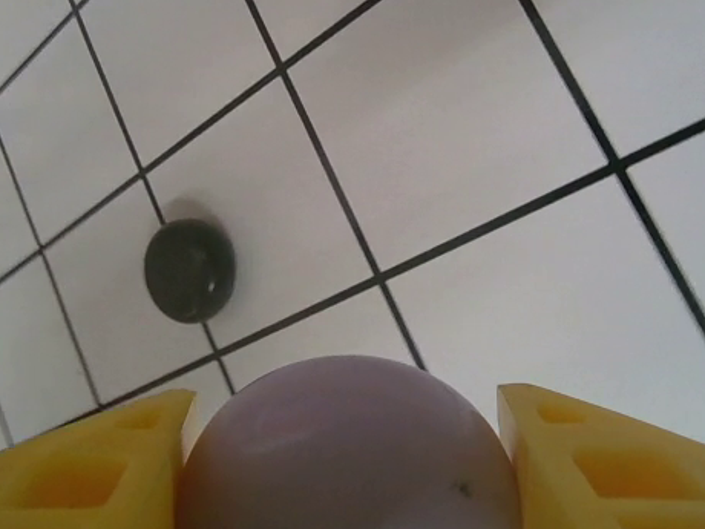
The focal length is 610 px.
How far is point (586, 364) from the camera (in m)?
0.21
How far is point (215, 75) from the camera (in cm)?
28.4
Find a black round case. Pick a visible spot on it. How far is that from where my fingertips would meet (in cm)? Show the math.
Where the fingertips would meet: at (347, 420), depth ≈ 9.3 cm
Black round case: at (189, 269), depth ≈ 27.6 cm
Ahead = object depth − fingertip depth = 27.6 − 9.3 = 18.3 cm
Right of the fingertips ≈ -6.8 cm
Down from the fingertips ≈ -0.1 cm
Distance = √(ahead² + right² + down²) = √(18.3² + (-6.8)² + (-0.1)²) = 19.5 cm
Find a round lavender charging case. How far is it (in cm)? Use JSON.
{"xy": [350, 466], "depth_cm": 7.8}
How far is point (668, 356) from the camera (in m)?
0.20
